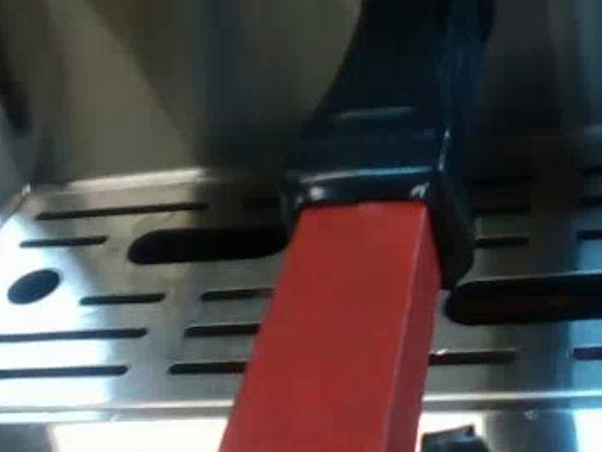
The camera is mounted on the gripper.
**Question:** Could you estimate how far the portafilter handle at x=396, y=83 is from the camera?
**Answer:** 6.4 inches.

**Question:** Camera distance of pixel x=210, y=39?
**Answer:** 13.3 inches.

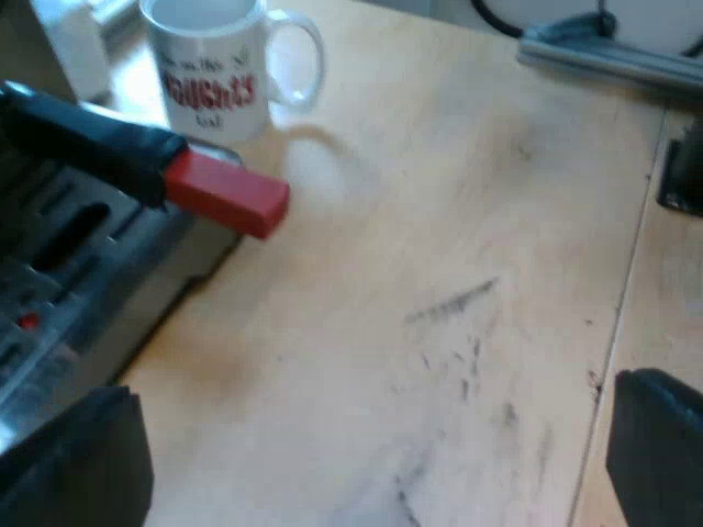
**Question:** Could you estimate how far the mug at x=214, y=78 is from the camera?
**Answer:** 18.0 inches.

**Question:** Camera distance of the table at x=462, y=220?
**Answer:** 18.2 inches.

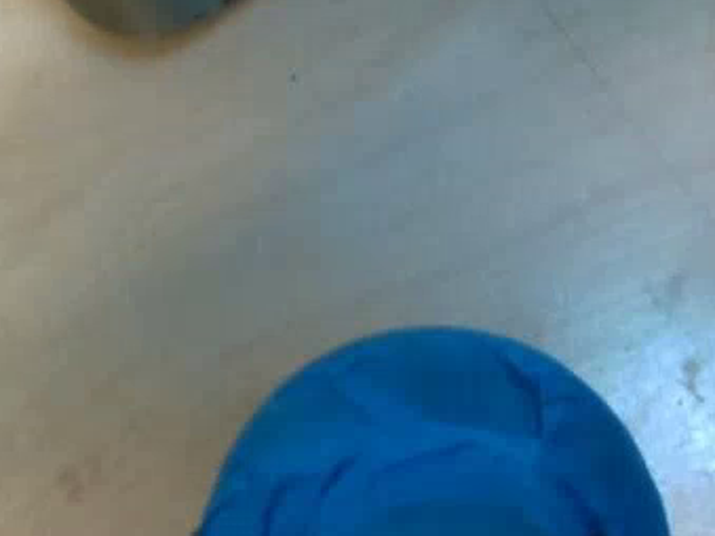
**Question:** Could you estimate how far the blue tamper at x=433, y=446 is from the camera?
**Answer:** 4.9 inches.

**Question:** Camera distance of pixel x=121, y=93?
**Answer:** 9.7 inches.

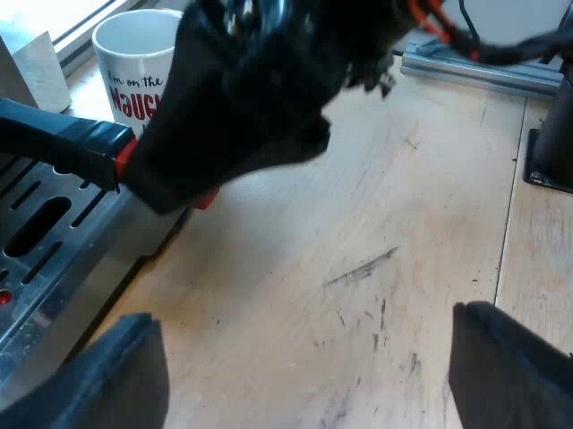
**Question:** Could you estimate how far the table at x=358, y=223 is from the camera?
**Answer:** 17.3 inches.

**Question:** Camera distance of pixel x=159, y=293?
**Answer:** 15.3 inches.

